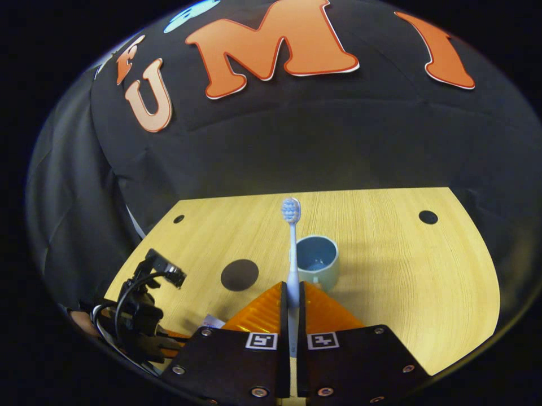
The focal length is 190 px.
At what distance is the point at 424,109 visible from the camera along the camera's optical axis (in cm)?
22.7

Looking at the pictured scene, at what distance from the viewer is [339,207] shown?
45.2 centimetres

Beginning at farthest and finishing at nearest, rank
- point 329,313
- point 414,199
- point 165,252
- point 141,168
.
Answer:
point 141,168
point 165,252
point 414,199
point 329,313

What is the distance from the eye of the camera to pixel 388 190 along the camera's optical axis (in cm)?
43.9

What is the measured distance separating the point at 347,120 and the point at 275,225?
34.2 cm

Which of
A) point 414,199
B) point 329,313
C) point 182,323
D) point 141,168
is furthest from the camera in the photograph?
point 141,168

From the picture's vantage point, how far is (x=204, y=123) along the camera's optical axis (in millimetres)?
445

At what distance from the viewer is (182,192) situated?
2.473 feet

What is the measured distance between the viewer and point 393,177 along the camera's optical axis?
1.313 ft

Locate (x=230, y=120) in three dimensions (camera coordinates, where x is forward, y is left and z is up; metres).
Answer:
(0.420, 0.110, 0.241)

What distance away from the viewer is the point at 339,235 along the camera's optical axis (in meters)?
0.372

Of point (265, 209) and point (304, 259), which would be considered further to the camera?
point (265, 209)

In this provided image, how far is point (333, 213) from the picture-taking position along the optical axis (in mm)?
437

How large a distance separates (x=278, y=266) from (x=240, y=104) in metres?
0.430

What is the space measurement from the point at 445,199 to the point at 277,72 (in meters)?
0.560

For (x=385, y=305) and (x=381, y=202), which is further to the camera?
(x=381, y=202)

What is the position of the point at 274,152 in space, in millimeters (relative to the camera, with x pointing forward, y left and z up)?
(463, -6, 152)

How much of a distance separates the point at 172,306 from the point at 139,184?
668 millimetres

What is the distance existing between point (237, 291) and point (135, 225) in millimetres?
828

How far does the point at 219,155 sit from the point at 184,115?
7.41 inches

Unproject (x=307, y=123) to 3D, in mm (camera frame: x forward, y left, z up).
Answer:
(371, -78, 206)

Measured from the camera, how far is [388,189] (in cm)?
44.1
